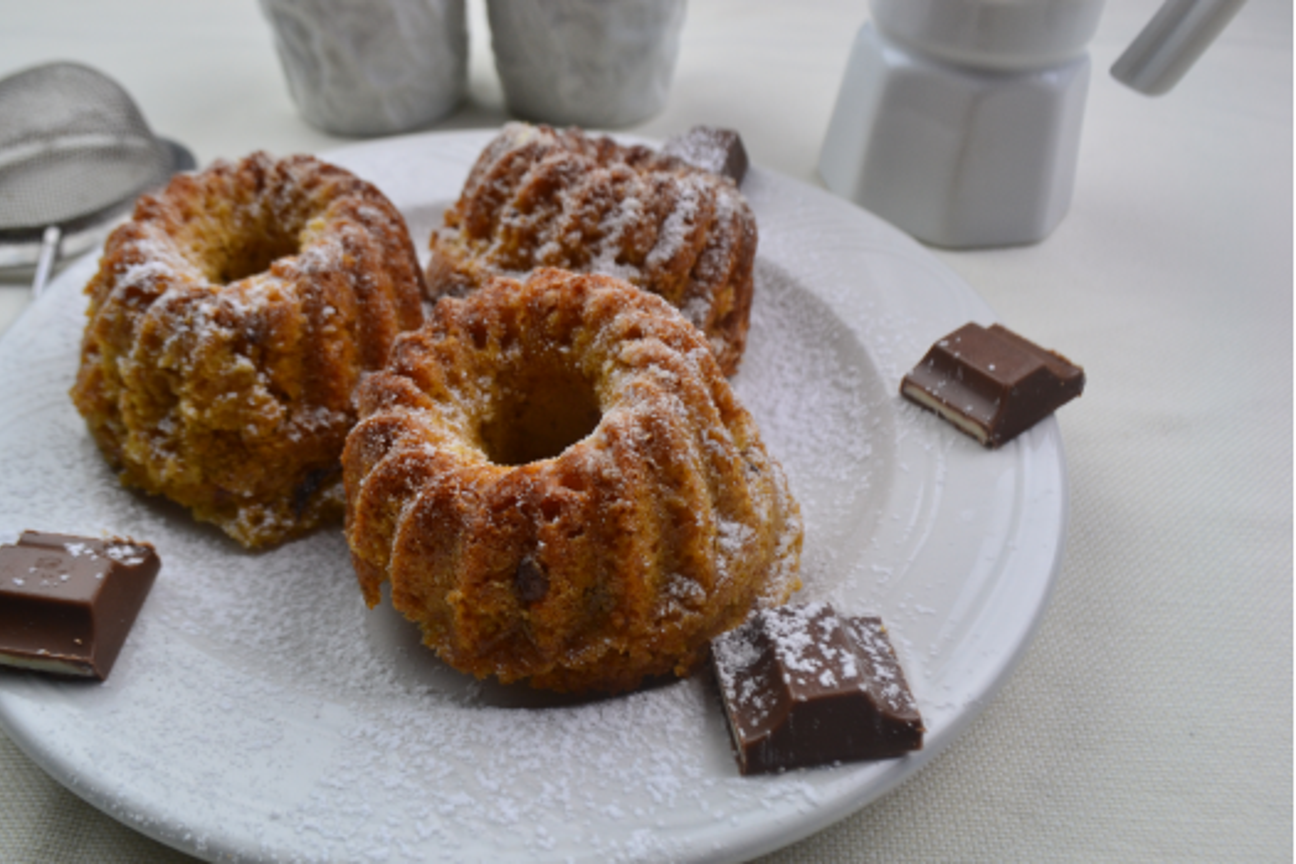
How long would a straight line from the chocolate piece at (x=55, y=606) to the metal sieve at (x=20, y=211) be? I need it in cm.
18.7 centimeters
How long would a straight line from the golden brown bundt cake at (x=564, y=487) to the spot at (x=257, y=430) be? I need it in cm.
7.0 centimeters
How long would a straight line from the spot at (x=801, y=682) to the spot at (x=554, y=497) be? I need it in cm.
4.7 centimeters
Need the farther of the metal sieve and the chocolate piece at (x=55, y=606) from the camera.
the metal sieve
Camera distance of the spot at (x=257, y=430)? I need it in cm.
24.8 centimeters
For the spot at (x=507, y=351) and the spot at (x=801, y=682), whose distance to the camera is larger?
the spot at (x=507, y=351)
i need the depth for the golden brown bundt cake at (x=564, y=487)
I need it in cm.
20.8 centimeters
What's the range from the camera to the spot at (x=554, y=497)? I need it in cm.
20.6 centimeters
